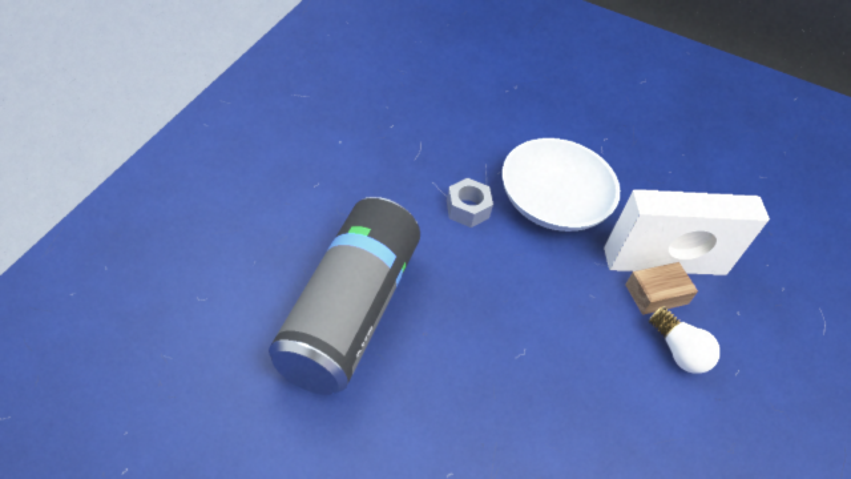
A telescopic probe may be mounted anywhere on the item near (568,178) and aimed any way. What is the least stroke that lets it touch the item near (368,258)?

83mm

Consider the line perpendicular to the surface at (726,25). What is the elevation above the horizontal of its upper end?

0 degrees

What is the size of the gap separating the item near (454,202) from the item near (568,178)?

11mm

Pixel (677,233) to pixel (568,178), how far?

113mm

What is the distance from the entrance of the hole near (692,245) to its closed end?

9mm

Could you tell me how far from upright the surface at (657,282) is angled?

90 degrees

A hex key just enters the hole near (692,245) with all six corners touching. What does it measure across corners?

34mm

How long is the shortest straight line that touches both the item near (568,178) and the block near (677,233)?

10mm

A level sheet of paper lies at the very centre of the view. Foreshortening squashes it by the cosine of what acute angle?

38 degrees

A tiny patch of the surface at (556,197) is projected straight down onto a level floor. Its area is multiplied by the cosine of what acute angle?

0 degrees

